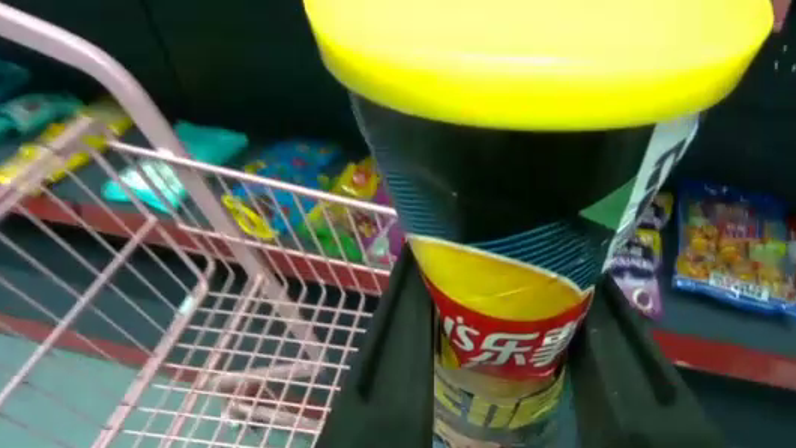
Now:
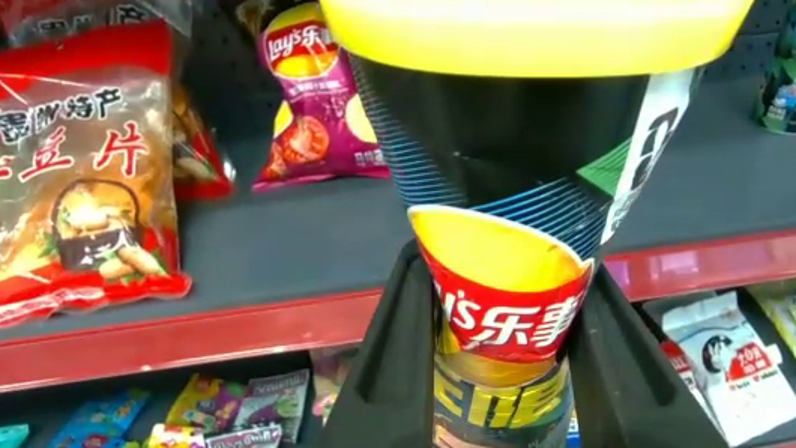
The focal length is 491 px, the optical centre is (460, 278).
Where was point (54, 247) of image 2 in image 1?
out of view
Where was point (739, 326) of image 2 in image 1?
out of view
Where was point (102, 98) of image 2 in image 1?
out of view
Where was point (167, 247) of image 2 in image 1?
out of view
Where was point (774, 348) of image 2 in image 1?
out of view
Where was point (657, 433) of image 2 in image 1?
on the gripper
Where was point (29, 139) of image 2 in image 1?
out of view
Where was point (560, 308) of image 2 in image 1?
on the gripper
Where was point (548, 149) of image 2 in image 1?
on the gripper
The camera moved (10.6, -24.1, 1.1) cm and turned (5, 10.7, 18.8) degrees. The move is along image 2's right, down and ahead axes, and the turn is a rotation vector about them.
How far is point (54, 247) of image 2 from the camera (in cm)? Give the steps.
Same point in image 1: out of view, so can't triangulate
Depth by eye ≈ 37.7 cm
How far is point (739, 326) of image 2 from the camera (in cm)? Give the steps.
Same point in image 1: out of view, so can't triangulate
Depth by eye ≈ 78.4 cm
